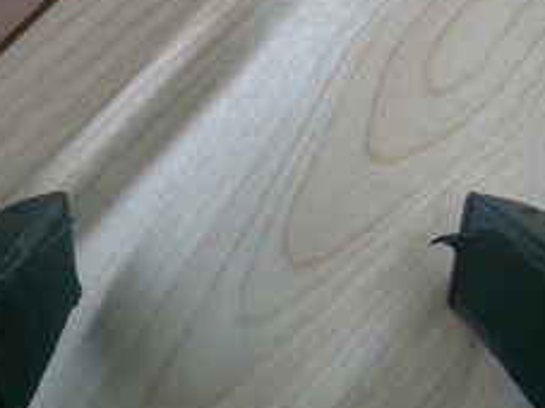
- Which sits in front relative to the camera, the surface at <442, 39> or the surface at <116, 306>? Reply in plain English.
- Between the surface at <442, 39> and the surface at <116, 306>, the lens is nearest to the surface at <116, 306>.
- For this image, determine the depth of the surface at <10, 246>. Reply in plain English.
- Looking through the camera, the surface at <10, 246> is about 7 cm away.
- Verify: the surface at <306, 44> has smaller depth from the camera than the surface at <294, 325>. Return a boolean.
- False
- Estimate the camera's range to the surface at <380, 298>. Reply in plain English.
- The z-distance from the camera to the surface at <380, 298> is 11 cm.
- Distance of the surface at <433, 162> from the lens? Reply in plain English.
- The surface at <433, 162> sits 12 cm from the camera.
